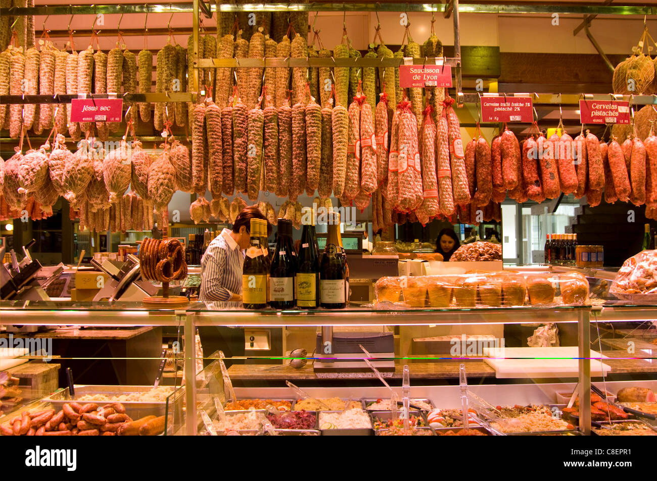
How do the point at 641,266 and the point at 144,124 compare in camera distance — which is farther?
the point at 144,124

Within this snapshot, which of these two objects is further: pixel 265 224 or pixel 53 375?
pixel 53 375

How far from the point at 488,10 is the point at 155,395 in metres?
3.89

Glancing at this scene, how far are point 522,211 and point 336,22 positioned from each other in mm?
8054

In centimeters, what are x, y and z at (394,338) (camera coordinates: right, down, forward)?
(58, 87, 383)

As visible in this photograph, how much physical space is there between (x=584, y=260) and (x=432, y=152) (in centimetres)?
320

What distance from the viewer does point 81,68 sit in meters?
3.83

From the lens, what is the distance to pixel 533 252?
11.4m

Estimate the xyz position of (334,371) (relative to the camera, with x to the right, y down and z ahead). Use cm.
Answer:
(4, 94, 311)

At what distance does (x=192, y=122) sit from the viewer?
3.71 m

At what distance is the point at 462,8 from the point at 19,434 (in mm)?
4260

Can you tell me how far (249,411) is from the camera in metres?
2.52

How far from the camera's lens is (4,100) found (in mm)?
3566

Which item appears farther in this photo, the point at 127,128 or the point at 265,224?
the point at 127,128

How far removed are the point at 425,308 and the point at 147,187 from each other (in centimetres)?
244

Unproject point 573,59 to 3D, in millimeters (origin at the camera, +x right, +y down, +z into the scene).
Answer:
(3066, -2267, 5457)

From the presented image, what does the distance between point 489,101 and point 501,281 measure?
1.60 meters

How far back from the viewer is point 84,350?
4535 mm

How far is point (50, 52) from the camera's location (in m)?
3.87

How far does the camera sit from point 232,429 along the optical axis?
2.31m

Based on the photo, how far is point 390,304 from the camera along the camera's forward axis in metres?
2.35

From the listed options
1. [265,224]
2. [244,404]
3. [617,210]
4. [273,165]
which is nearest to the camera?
[265,224]

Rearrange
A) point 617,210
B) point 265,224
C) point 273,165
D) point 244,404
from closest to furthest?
point 265,224 < point 244,404 < point 273,165 < point 617,210
